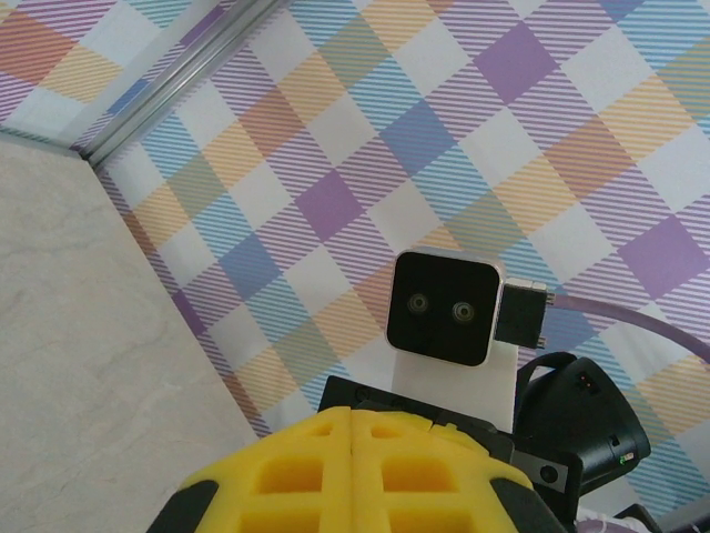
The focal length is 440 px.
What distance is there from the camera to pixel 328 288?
72.4 cm

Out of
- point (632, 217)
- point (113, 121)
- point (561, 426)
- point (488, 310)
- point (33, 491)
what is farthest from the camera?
point (113, 121)

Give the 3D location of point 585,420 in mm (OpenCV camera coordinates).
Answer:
(119, 76, 216)

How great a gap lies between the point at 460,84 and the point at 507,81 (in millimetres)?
68

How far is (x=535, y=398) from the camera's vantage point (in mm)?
231

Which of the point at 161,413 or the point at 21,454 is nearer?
the point at 21,454

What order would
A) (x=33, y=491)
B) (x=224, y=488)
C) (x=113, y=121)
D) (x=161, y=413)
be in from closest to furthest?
(x=224, y=488)
(x=33, y=491)
(x=161, y=413)
(x=113, y=121)

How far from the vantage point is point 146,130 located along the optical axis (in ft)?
2.582

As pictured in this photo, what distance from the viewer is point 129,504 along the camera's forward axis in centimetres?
44.4

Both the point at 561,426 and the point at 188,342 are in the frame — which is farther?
the point at 188,342

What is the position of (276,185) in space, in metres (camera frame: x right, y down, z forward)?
(-0.122, -0.139, 0.739)

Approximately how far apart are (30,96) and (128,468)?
1.768 feet

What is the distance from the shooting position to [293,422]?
0.744m

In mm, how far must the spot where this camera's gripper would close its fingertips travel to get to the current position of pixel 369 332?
622

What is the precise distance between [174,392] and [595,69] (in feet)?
2.452

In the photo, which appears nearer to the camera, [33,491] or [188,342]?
[33,491]

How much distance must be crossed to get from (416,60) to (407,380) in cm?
62.6

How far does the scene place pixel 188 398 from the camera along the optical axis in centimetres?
61.1

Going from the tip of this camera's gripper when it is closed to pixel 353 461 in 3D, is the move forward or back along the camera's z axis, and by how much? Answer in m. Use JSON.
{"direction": "back", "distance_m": 0.025}

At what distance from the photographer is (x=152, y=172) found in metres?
0.792

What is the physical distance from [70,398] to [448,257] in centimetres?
46.8

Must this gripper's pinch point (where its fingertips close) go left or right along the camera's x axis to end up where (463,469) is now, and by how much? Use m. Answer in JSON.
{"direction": "right", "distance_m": 0.017}

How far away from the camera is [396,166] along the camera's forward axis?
0.691m

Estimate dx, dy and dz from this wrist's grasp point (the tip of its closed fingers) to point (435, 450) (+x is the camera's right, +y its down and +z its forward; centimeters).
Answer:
(1.3, -0.5, -2.2)

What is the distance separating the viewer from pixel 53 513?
382 millimetres

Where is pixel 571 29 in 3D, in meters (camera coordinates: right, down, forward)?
(0.323, -0.345, 0.623)

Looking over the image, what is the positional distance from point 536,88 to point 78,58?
0.668 meters
